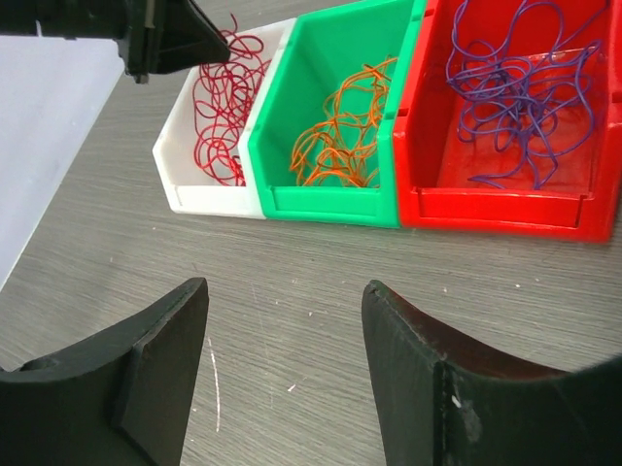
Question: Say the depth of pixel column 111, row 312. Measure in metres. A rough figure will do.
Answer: 0.45

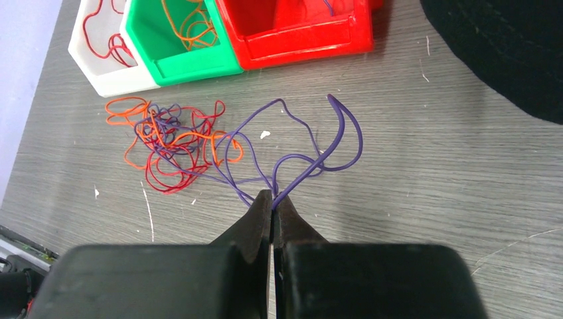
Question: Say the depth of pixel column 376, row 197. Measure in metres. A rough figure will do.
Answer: 0.21

